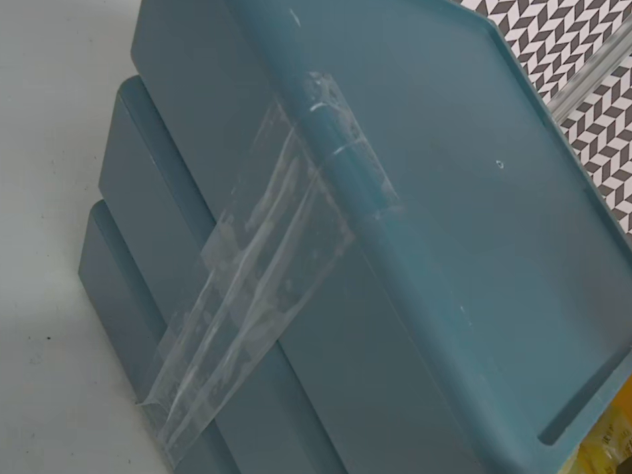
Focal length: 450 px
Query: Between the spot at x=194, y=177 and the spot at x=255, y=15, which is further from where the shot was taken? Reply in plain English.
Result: The spot at x=194, y=177 is deeper.
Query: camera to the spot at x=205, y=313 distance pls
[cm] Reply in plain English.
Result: Close to 20.4 cm.
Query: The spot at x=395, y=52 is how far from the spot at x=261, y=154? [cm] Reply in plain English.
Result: I get 7.4 cm.
